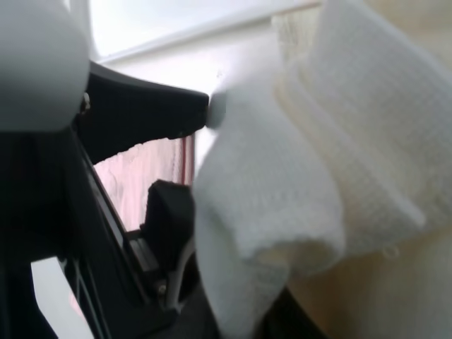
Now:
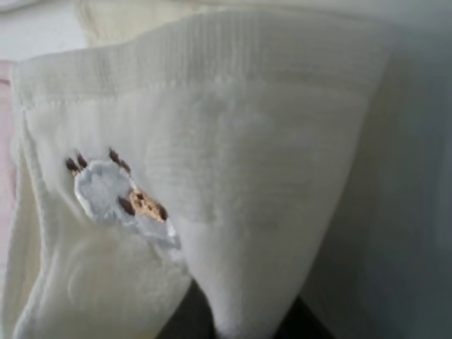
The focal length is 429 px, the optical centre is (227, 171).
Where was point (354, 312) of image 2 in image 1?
on the gripper
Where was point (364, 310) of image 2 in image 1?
on the gripper
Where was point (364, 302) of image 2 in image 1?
on the gripper
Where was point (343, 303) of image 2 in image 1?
on the gripper
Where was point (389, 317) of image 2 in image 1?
on the gripper
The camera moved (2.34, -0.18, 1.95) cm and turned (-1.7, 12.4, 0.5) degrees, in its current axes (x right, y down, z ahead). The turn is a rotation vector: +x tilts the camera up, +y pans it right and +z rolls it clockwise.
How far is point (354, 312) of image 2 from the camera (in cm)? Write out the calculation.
Match in image 1: it moves with the camera, so can't triangulate
Depth ≈ 10.0 cm
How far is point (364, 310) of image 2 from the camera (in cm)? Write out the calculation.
Match in image 1: it moves with the camera, so can't triangulate
Depth ≈ 9.5 cm
